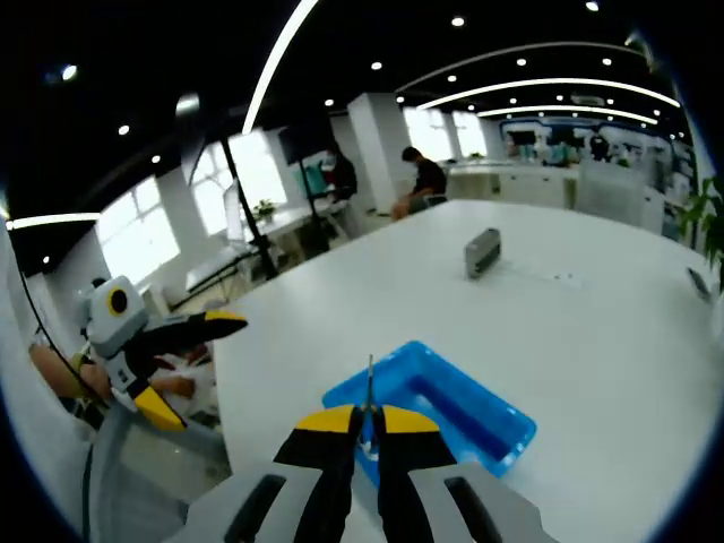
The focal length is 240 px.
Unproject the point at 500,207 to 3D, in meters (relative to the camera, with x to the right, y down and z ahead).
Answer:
(0.558, -0.335, 0.835)

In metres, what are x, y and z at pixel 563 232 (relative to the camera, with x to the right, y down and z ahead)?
(0.579, -0.164, 0.506)

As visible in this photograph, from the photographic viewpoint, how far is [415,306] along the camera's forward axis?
16.27 inches

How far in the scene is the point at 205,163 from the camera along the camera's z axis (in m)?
2.913

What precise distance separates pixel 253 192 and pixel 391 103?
273.0cm

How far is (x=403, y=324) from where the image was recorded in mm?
379

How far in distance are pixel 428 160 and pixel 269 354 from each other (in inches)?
100.10

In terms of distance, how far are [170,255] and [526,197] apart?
505.0cm

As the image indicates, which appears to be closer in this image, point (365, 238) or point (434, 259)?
point (434, 259)

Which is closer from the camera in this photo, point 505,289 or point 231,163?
point 505,289

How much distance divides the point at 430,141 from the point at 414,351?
556.6 cm

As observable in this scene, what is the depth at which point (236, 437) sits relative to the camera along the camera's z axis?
0.795 feet

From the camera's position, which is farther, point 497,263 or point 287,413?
point 497,263

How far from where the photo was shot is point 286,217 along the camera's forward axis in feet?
8.369

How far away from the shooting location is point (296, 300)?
0.560m

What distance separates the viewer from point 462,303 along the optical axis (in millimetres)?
382

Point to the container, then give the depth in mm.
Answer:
(453, 413), 213 mm

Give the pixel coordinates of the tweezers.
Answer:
(370, 389)

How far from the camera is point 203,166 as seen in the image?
114.60 inches
